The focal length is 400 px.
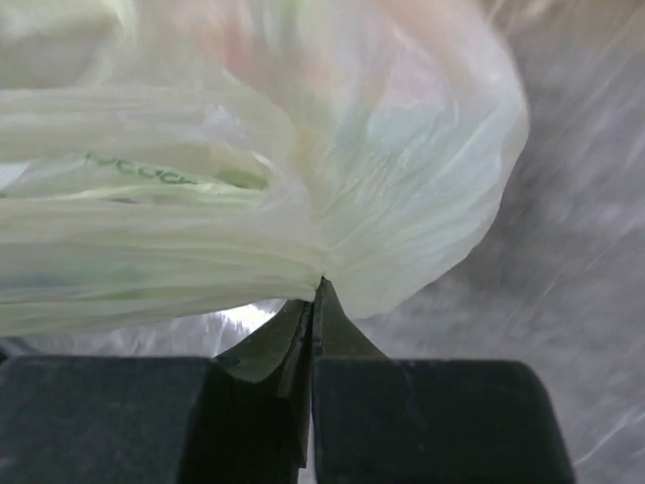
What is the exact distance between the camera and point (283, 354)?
81 mm

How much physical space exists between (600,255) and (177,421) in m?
0.306

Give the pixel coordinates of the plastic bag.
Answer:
[302, 151]

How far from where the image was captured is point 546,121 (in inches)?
11.31

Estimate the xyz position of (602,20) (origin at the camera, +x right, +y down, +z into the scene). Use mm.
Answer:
(198, -160, 286)

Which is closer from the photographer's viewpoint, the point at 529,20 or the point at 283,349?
the point at 283,349

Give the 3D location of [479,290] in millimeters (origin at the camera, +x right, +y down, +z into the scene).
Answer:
(107, 37, 285)

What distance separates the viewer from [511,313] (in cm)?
27.7

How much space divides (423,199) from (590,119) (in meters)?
0.140

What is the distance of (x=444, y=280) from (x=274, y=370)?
9.57 inches

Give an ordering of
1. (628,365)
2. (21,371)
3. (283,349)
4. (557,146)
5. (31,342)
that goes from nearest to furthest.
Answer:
1. (21,371)
2. (283,349)
3. (628,365)
4. (557,146)
5. (31,342)

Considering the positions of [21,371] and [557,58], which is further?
[557,58]

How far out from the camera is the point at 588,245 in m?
0.269

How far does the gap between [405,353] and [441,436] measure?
277mm

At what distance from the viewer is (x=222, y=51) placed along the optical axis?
30.9 cm

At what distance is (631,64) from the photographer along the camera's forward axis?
277 millimetres

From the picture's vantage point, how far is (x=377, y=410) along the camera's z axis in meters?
0.031

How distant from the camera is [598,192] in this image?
10.69 inches
